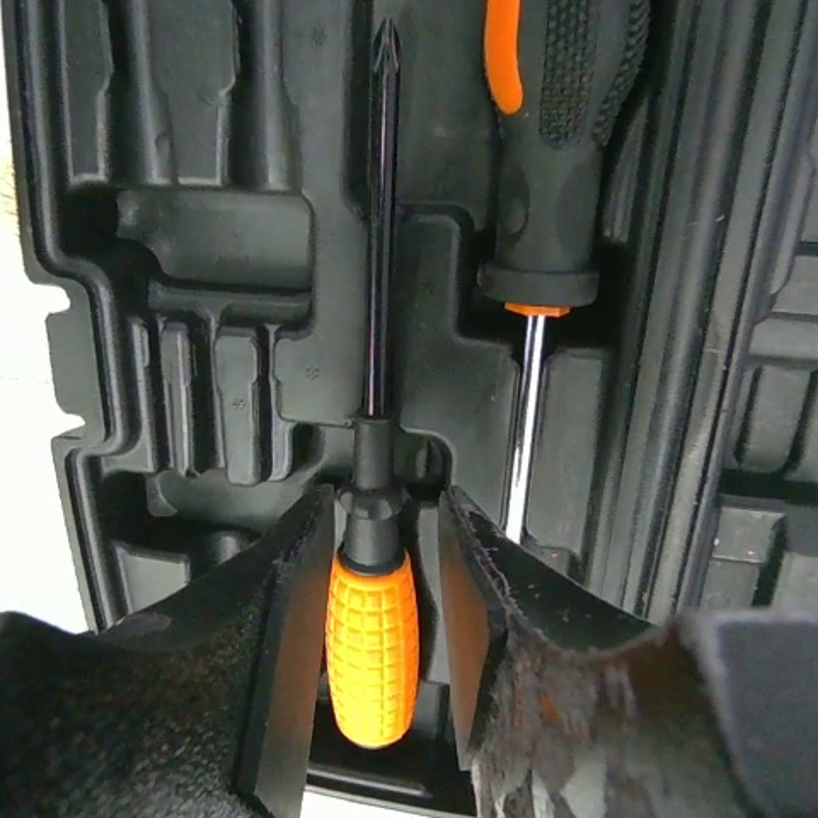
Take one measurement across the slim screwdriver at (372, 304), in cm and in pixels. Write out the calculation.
Actual size ≈ 17.5 cm
Edges: (372, 63), (372, 747)
Size in pixels = 747 − 63 = 684 px
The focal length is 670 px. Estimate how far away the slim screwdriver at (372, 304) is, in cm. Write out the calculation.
Distance from the camera = focal length × actual size / size in pixels = 670 × 17.5 / 684 = 17.1 cm
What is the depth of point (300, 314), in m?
0.161
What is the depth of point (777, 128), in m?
0.123
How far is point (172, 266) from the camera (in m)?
0.166
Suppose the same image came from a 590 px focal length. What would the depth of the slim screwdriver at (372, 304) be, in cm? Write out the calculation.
Distance from the camera = focal length × actual size / size in pixels = 590 × 17.5 / 684 = 15.1 cm
